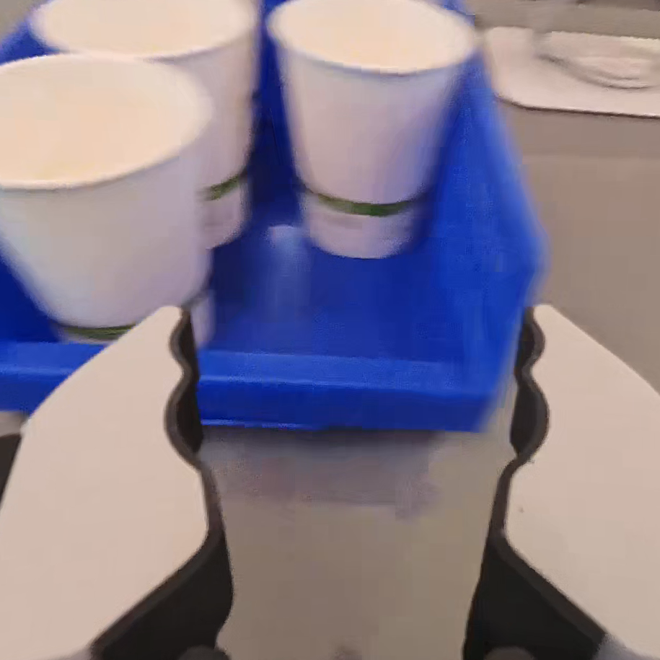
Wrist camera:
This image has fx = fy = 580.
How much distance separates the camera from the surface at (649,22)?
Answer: 62.0 cm or so.
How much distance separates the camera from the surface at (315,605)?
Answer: 20.0 cm or so.
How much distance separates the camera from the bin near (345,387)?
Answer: 20.3 cm or so.
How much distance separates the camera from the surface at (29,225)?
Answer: 19.0 cm or so.
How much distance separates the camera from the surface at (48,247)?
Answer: 19.8 cm or so.
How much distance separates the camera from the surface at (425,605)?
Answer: 20.0 cm or so.
